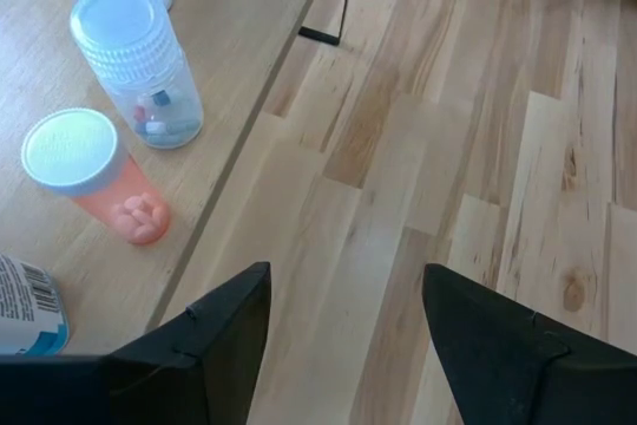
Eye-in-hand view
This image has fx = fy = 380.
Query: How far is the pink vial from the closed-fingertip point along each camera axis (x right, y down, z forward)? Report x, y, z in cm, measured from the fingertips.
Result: (-8.1, -3.5, 0.1)
